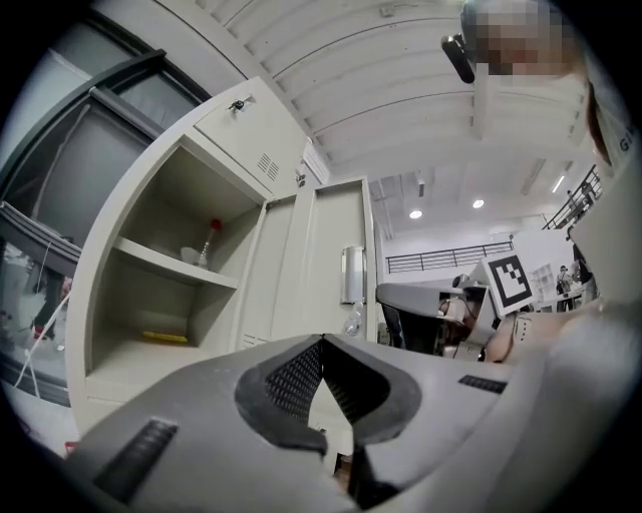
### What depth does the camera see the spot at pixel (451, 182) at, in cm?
373.2 cm.

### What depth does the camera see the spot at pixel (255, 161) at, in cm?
34.0 cm.

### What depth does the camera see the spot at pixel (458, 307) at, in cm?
12.3 cm.

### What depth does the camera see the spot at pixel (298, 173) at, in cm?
51.2 cm.

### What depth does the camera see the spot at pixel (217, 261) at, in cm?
45.3 cm.

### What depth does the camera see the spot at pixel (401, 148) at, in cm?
140.0 cm.

